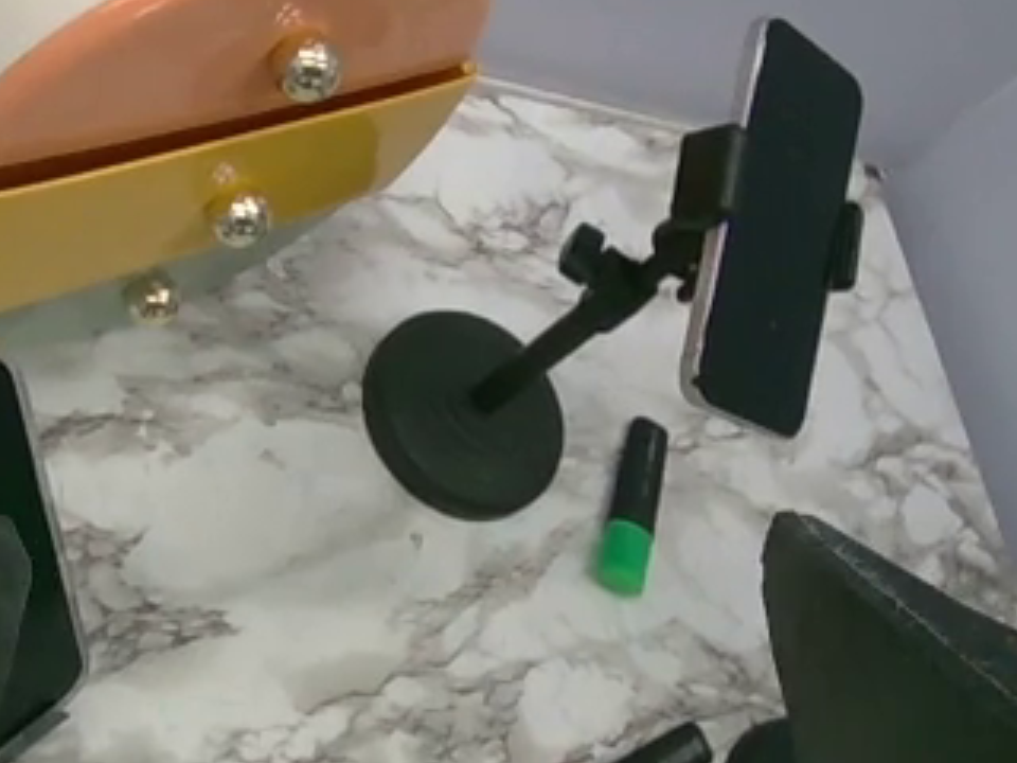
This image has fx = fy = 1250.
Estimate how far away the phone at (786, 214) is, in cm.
47.2
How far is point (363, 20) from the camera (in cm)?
40.6
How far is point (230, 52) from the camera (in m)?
0.377
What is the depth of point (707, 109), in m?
0.852
